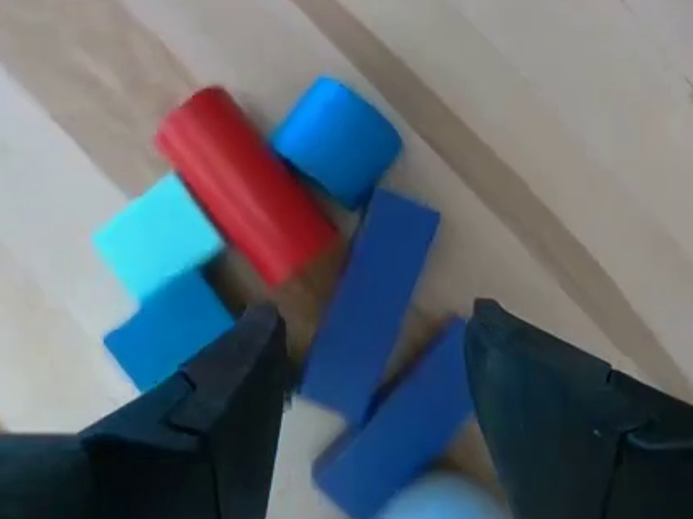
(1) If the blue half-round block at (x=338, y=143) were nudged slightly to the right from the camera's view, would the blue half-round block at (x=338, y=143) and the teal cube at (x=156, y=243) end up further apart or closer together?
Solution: further apart
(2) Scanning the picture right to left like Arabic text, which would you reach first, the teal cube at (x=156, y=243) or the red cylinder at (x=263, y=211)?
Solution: the red cylinder
